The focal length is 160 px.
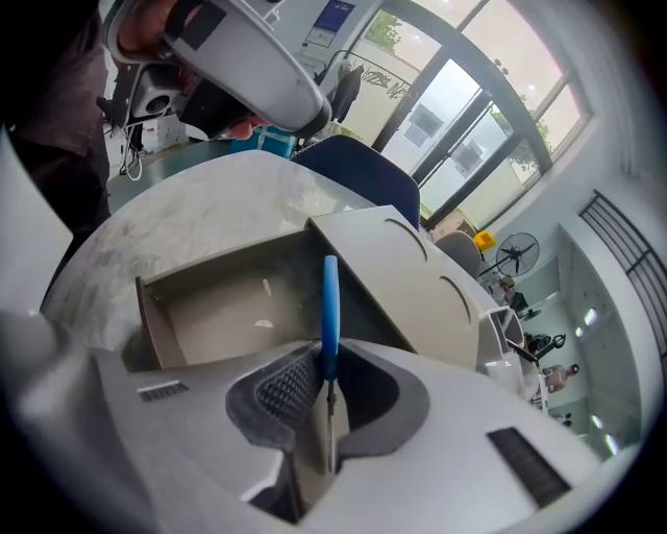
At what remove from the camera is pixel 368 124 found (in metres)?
1.626

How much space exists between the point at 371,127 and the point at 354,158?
206.3 centimetres

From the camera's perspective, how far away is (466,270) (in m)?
0.539

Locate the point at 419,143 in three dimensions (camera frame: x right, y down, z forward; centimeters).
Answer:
(113.8, -162.3, 164.9)

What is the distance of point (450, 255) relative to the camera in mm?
523

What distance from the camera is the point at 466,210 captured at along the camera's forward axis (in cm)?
214.7

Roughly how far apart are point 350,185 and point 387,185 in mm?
94

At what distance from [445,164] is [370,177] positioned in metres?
2.372

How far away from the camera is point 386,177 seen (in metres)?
0.351

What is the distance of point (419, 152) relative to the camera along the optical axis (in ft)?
5.713

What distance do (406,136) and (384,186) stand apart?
2136 mm

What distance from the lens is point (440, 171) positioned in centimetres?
183.4

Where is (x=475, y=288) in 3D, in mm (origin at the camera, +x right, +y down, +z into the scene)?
(465, 82, 411)

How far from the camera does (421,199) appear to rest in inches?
87.87

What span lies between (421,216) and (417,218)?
99.69 inches

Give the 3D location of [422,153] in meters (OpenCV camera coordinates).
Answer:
(1.217, -1.528, 1.744)

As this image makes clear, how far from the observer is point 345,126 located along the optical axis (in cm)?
170.3
